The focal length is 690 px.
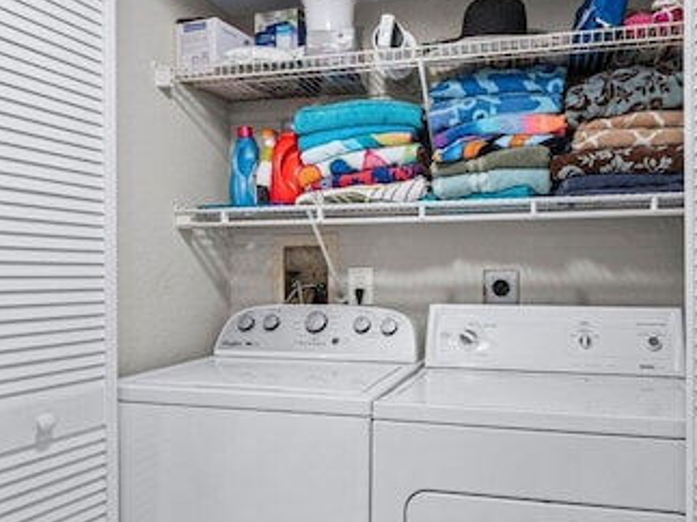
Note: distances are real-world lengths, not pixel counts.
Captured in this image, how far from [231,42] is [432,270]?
3.08 ft

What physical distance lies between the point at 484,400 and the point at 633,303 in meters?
0.74

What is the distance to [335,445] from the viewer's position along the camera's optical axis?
60.5 inches

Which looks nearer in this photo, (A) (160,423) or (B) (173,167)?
(A) (160,423)

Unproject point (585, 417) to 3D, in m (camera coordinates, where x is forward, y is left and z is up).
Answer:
(1.35, -0.48, -0.32)

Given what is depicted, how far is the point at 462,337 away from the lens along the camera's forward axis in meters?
1.99

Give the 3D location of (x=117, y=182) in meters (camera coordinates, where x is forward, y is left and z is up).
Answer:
(1.87, 0.60, 0.20)

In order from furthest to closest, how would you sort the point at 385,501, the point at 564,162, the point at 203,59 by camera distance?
1. the point at 203,59
2. the point at 564,162
3. the point at 385,501

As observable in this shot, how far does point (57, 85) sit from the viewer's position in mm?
1621

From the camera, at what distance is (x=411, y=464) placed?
1.47 m

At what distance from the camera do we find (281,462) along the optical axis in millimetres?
1585

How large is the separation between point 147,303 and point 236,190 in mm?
467

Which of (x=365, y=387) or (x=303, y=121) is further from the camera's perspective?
(x=303, y=121)

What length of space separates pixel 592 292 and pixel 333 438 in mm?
960

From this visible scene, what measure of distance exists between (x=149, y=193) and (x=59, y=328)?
55cm

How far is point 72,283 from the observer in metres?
1.64

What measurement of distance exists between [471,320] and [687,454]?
80 cm

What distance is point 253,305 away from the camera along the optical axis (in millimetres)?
2421

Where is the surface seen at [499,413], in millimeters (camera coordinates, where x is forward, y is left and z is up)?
(1410, -318, -319)

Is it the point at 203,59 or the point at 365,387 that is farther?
the point at 203,59

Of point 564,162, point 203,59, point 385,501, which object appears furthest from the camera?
point 203,59

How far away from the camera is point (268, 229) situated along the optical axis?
7.86 feet

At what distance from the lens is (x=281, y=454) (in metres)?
1.58
